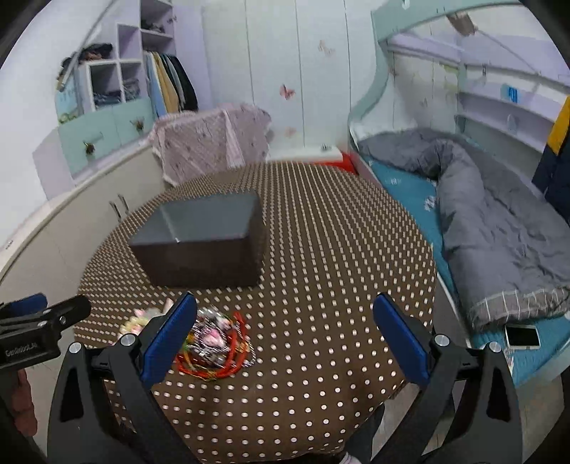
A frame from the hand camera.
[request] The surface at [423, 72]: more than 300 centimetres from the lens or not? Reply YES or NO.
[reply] NO.
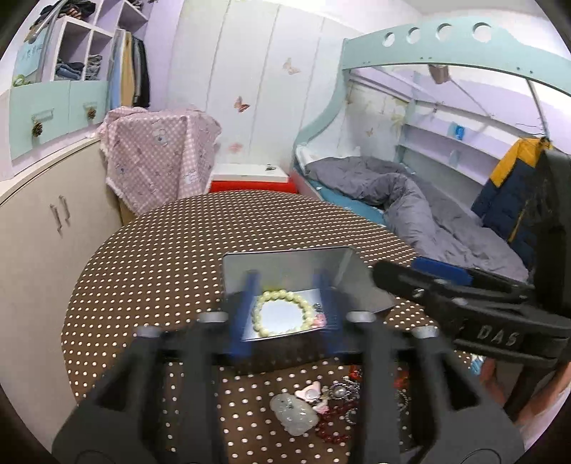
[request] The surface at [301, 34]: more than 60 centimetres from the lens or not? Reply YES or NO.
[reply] YES.
